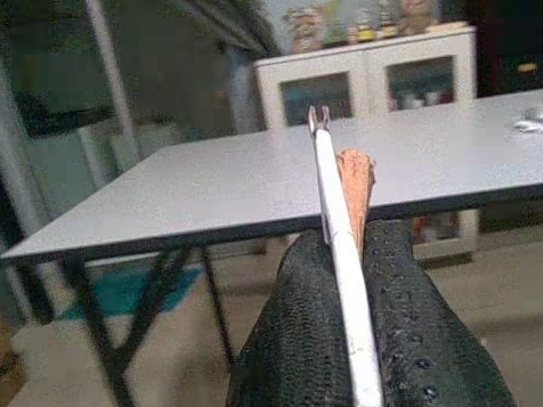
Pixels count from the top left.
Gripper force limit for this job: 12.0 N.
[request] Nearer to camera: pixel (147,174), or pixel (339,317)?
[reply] pixel (339,317)
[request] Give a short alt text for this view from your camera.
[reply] Gripper reaching toward a white-topped table
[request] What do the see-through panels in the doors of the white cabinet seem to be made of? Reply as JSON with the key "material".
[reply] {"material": "glass"}
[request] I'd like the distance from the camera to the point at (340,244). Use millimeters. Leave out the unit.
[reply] 78
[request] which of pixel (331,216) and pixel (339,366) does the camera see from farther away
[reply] pixel (331,216)
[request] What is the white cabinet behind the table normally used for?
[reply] storing things
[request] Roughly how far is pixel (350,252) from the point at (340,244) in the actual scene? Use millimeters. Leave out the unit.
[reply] 3
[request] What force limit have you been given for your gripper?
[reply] 12.0 N
